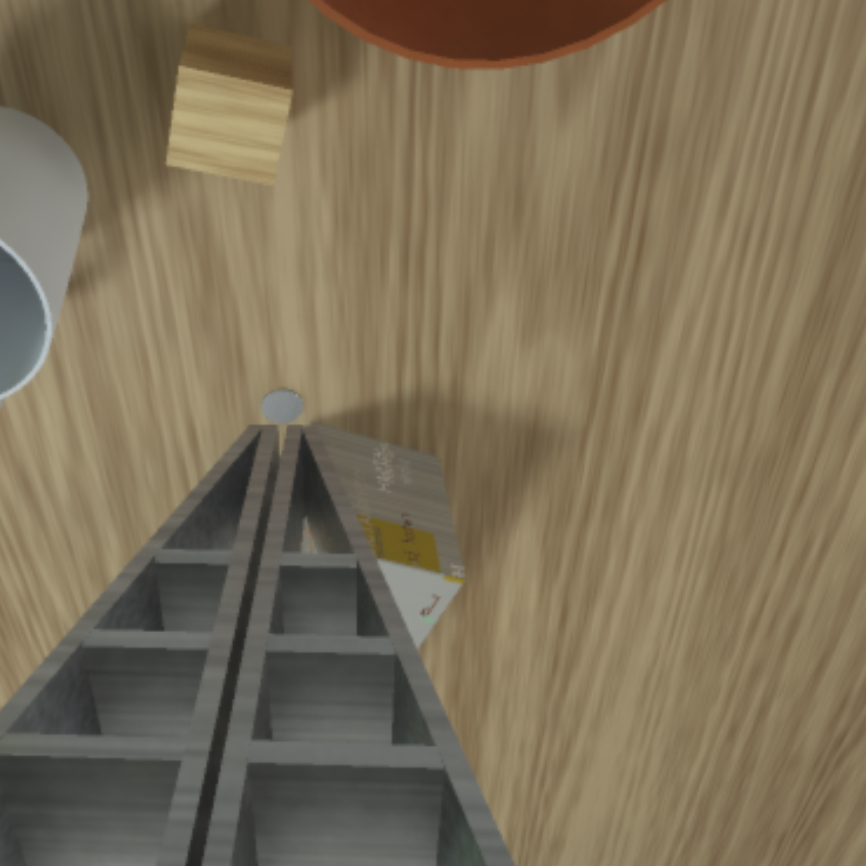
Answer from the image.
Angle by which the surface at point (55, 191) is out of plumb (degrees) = 3
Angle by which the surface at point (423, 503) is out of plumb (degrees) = 0
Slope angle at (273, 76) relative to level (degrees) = 89
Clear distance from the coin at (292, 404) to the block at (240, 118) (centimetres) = 13.6
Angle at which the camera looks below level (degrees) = 50
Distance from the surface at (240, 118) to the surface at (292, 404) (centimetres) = 18.0
